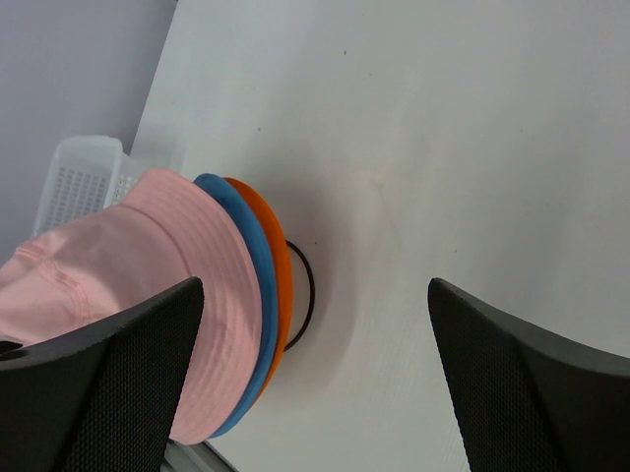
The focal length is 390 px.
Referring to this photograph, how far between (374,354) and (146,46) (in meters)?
0.759

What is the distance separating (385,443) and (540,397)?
0.329 meters

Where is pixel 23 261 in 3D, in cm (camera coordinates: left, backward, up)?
(21.4, -27.5, -1.6)

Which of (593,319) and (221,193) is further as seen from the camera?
(221,193)

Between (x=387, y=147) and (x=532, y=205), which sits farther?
(x=387, y=147)

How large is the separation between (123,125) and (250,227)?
61.2 cm

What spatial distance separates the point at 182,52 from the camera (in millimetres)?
698

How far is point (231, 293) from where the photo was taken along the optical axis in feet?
0.999

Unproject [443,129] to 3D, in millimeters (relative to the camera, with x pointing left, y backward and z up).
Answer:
(-123, -379, 108)

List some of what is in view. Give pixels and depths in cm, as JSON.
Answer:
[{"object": "pink hat", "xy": [118, 276], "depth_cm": 26.0}, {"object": "blue hat", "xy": [267, 284], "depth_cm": 32.5}, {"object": "orange hat", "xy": [278, 261], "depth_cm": 33.6}]

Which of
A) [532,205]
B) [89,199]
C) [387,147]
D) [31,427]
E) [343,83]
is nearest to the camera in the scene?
[31,427]

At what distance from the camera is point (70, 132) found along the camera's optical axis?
716mm

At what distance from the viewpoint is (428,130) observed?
15.29 inches

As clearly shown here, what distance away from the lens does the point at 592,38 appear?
317 mm

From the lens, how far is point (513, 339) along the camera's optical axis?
0.086m

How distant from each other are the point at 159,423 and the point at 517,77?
38.3cm

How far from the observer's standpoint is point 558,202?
31.0 centimetres

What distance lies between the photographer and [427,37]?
0.408 meters
